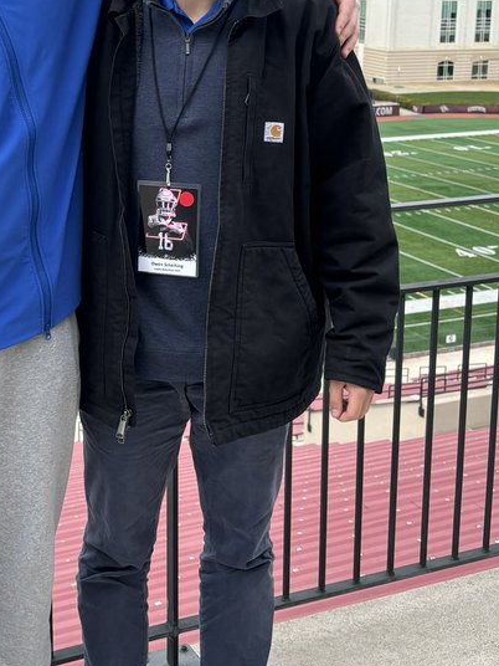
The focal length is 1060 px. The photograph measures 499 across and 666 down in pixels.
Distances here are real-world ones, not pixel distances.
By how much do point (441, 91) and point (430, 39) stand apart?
3676 millimetres

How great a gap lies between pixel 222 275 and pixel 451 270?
20467mm

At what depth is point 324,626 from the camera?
3108 mm

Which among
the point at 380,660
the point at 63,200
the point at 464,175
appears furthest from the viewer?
the point at 464,175

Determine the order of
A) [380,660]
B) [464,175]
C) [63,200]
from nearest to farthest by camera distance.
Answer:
[63,200]
[380,660]
[464,175]

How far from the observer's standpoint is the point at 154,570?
8.17 metres

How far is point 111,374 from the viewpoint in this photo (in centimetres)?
206

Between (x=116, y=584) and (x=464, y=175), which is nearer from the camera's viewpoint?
(x=116, y=584)

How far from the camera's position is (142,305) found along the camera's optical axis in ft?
6.82

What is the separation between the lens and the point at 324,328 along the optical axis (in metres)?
2.24

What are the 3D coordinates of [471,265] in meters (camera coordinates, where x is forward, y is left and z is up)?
(22.43, -4.51, 1.43)

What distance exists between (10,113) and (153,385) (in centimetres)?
62

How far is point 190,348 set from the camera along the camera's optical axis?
2.09 metres

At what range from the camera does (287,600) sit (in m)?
3.20

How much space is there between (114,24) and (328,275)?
658mm

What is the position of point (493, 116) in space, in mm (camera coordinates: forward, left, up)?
(43659, -9855, 8824)

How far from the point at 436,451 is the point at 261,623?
1009cm

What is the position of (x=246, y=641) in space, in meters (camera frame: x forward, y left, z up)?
(2.41, 0.01, -0.66)

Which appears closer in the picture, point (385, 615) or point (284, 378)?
point (284, 378)

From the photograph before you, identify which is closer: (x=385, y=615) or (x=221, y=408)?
(x=221, y=408)

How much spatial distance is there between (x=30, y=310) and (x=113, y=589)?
0.70 meters

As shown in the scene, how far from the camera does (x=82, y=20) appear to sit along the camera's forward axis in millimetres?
1973

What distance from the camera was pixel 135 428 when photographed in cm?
215
